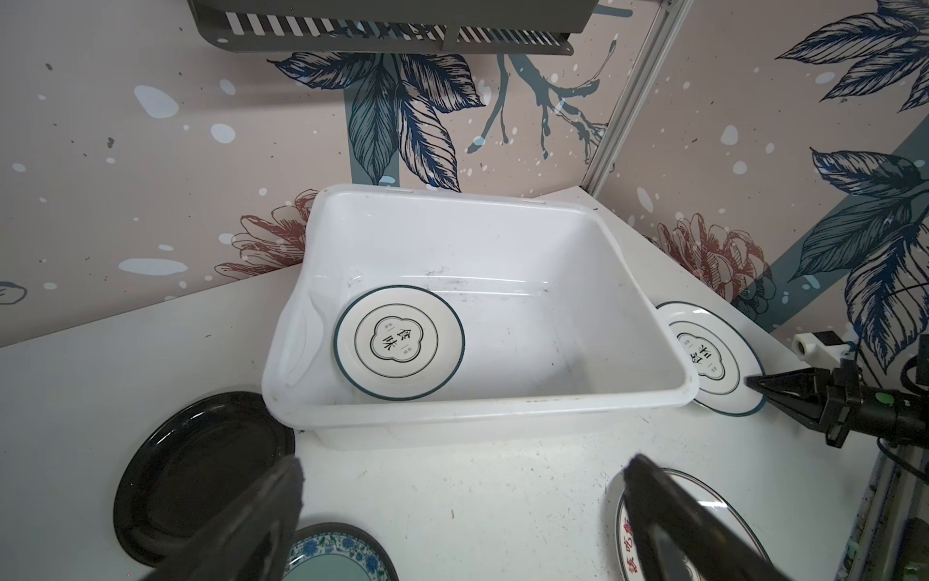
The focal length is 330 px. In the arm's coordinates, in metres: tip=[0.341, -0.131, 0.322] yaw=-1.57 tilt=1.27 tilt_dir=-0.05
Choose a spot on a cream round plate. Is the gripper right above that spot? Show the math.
Cream round plate: pixel (398, 344)
Where the gripper would land: below the image
Gap right in the image ≈ -0.044 m
Gap up in the image ≈ 0.249 m
Image right, in the arm's axes = (cos(yaw), sin(yaw)) = (cos(-1.57), sin(-1.57)) = (0.001, -1.000)
Image up, in the arm's axes = (-sin(yaw), cos(yaw)) = (1.000, 0.001)
Move = gap right * image right + gap up * image up = -0.044 * (0.001, -1.000) + 0.249 * (1.000, 0.001) = (0.249, 0.044) m
Goal = tip + move = (0.341, -0.131) + (0.249, 0.044) = (0.590, -0.087) m
Distance to move = sqrt(0.249^2 + 0.044^2) = 0.253 m
Lined up (within 0.02 m)? 0.253 >= 0.02, so no
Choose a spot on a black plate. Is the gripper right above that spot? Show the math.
Black plate: pixel (220, 442)
Where the gripper would land: below the image
Gap right in the image ≈ -0.216 m
Gap up in the image ≈ 0.112 m
Image right, in the arm's axes = (cos(yaw), sin(yaw)) = (cos(-1.57), sin(-1.57)) = (0.001, -1.000)
Image up, in the arm's axes = (-sin(yaw), cos(yaw)) = (1.000, 0.001)
Move = gap right * image right + gap up * image up = -0.216 * (0.001, -1.000) + 0.112 * (1.000, 0.001) = (0.112, 0.216) m
Goal = tip + move = (0.341, -0.131) + (0.112, 0.216) = (0.453, 0.085) m
Distance to move = sqrt(0.112^2 + 0.216^2) = 0.243 m
Lined up (within 0.02 m)? 0.243 >= 0.02, so no
